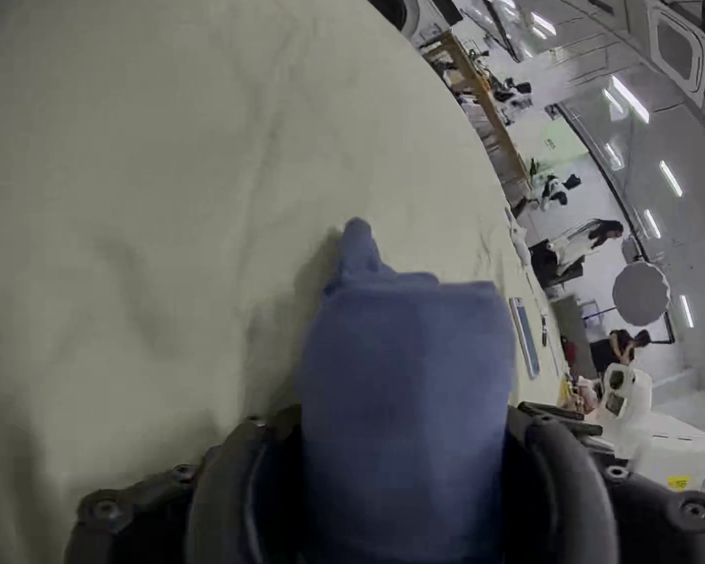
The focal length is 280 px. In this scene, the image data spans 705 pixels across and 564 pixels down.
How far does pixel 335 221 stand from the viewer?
5.90 inches

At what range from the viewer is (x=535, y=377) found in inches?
16.41

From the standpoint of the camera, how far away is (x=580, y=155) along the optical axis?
3550 millimetres

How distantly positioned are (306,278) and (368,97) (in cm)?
22.4

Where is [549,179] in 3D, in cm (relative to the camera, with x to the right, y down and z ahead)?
(288.8, -156.8, 335.6)

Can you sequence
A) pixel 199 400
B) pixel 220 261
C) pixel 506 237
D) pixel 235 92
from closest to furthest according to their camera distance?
pixel 199 400, pixel 220 261, pixel 235 92, pixel 506 237

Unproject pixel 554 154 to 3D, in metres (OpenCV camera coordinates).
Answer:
(3.584, -2.363, 3.919)

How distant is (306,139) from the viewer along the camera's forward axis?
0.496 ft

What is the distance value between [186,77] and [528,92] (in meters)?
5.002

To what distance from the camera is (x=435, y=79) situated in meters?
0.769

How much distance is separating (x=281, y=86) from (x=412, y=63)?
0.629m

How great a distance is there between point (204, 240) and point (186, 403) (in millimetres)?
53

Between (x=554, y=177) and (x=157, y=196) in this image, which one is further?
(x=554, y=177)

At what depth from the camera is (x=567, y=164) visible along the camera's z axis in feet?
12.461

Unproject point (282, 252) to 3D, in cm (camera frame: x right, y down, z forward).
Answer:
(-2.9, -1.2, 11.6)

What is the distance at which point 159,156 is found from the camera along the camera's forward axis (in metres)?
0.083

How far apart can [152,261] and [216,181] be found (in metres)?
0.042

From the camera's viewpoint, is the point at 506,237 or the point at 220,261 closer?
the point at 220,261

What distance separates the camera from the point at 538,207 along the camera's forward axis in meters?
3.740

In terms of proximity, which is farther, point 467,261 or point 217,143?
point 467,261

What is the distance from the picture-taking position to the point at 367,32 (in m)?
0.361

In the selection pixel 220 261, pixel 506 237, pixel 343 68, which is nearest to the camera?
pixel 220 261
